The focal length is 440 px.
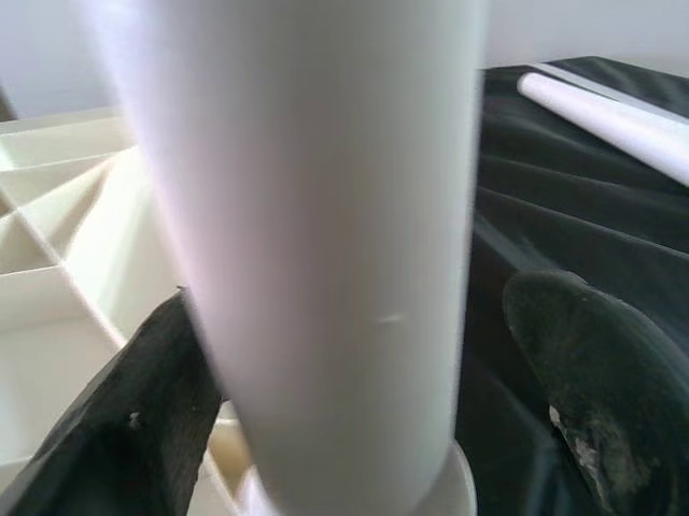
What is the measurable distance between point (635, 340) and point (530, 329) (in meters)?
0.024

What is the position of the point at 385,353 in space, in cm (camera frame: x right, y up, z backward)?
(0.6, -1.5, -6.3)

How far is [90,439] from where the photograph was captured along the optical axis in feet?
0.182

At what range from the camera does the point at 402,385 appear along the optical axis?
6.8cm

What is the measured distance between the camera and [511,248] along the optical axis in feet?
0.925

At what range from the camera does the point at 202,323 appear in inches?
2.68

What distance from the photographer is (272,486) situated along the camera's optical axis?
77 millimetres

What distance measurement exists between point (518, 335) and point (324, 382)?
2.00 inches

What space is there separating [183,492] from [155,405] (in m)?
0.017

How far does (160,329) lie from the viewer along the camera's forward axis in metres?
0.068

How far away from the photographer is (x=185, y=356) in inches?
2.61

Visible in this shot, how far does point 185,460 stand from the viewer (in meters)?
0.067

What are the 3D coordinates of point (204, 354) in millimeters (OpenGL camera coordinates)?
(-22, -16, -70)

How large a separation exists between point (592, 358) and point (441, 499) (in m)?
0.040

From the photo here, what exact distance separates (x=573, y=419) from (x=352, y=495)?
40 mm

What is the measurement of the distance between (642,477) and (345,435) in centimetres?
4.1

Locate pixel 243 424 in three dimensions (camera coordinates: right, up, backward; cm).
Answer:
(-1.7, -2.9, -7.4)

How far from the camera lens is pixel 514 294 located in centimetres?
9.4
